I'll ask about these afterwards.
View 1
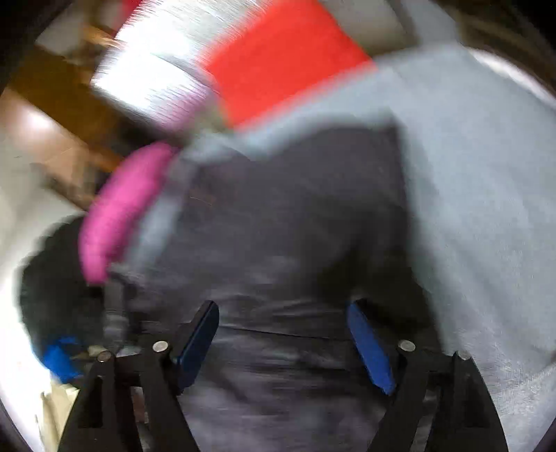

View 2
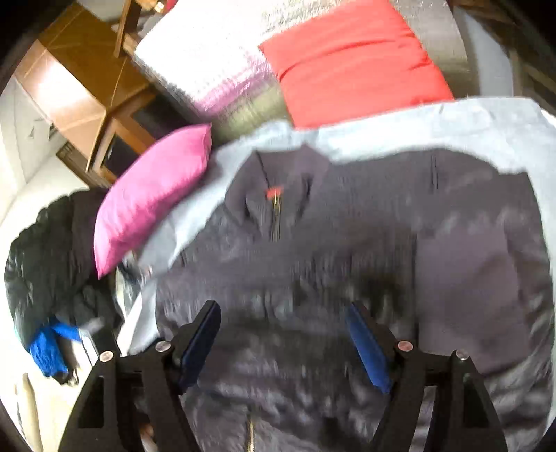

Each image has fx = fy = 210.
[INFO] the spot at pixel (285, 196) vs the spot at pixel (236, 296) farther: The spot at pixel (285, 196)
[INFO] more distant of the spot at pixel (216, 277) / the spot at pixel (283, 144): The spot at pixel (283, 144)
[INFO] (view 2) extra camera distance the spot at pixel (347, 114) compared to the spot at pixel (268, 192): 0.072 m
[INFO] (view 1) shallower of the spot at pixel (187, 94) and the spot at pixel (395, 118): The spot at pixel (395, 118)
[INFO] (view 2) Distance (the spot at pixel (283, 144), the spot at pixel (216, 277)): 0.250 m
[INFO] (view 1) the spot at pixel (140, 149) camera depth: 0.715 m
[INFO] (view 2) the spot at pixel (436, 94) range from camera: 0.276 m
